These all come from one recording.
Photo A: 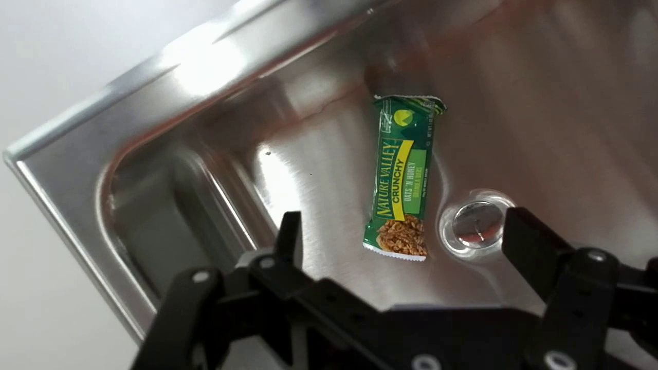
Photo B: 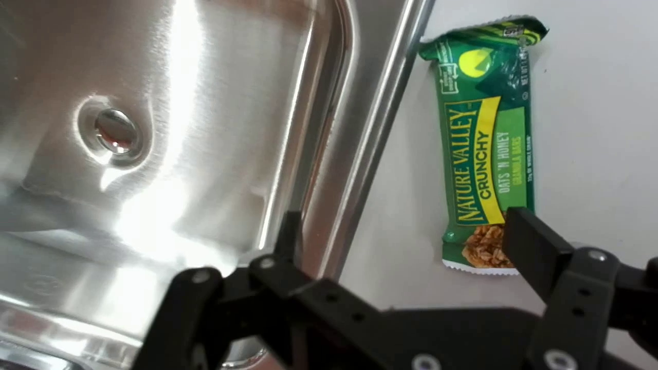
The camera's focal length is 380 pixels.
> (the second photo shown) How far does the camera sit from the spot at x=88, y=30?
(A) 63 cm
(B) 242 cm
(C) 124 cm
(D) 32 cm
(D) 32 cm
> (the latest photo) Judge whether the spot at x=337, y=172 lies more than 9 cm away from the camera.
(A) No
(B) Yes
(B) Yes
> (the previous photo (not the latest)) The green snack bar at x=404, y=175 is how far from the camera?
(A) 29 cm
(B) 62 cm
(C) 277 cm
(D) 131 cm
(A) 29 cm
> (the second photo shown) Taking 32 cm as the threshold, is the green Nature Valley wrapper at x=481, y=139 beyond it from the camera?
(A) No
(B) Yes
(A) No
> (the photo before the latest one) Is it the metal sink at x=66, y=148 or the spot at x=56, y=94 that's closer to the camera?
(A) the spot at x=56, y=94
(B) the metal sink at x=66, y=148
(B) the metal sink at x=66, y=148
